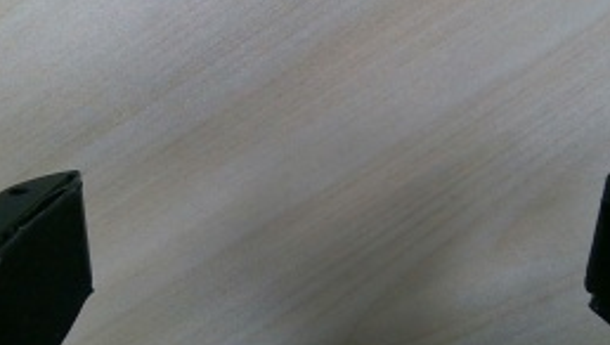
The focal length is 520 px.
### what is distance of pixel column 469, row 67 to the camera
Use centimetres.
Around 12.3 centimetres.

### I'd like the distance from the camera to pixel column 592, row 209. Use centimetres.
Roughly 12.5 centimetres.

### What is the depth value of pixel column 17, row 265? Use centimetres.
Depth: 7.0 centimetres.

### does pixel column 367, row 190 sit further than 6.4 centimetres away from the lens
Yes

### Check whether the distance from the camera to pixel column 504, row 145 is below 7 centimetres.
No

